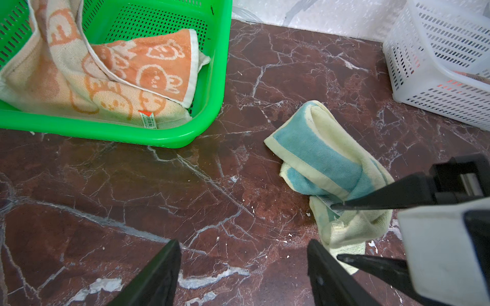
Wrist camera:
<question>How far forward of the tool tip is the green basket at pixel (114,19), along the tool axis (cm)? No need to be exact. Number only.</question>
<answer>34</answer>
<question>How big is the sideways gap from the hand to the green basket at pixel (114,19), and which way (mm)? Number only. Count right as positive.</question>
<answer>-240</answer>
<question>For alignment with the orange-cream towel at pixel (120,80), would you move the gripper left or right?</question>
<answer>left</answer>
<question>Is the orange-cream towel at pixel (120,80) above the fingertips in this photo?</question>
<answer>yes</answer>
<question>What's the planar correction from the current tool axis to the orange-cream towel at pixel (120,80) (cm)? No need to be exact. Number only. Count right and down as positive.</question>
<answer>-17, -6</answer>
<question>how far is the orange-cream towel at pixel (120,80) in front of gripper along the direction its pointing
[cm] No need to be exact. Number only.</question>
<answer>20</answer>
